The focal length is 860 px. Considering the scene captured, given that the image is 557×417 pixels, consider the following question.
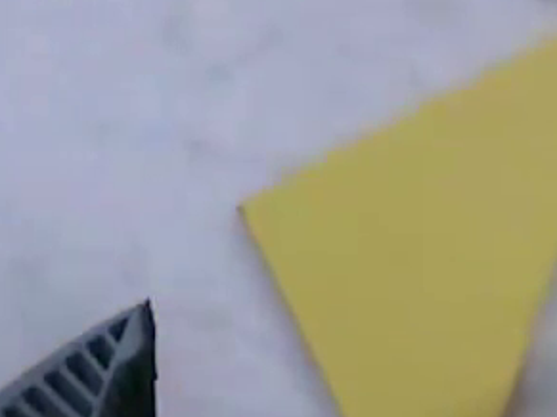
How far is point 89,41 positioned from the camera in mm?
157

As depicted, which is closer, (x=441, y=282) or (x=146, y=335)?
(x=146, y=335)

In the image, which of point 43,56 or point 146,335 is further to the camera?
point 43,56

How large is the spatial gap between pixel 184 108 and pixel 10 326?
2.31 inches

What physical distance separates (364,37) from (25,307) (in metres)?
0.085

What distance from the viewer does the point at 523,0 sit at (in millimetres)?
133

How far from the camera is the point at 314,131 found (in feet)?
0.479

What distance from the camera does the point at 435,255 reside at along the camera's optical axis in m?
0.141

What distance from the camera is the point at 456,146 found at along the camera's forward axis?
0.452ft

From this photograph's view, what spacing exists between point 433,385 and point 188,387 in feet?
0.147

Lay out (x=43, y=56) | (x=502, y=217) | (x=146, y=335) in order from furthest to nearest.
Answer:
(x=43, y=56) → (x=502, y=217) → (x=146, y=335)

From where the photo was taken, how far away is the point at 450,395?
0.469ft

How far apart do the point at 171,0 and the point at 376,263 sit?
5.8cm

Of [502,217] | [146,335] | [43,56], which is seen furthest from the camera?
[43,56]

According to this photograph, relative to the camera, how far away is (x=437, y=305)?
5.59 inches

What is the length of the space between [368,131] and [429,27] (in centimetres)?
1.9

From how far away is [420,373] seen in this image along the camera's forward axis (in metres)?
0.144

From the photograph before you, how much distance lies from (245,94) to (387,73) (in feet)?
0.081

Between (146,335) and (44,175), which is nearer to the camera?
(146,335)

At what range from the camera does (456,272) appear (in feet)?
0.460

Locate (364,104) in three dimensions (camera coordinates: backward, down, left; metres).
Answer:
(-0.143, -0.017, -0.014)

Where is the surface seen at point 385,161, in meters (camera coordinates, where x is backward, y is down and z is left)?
(-0.142, -0.008, -0.017)

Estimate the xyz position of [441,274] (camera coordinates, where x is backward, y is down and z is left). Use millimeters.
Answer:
(-141, 10, -26)
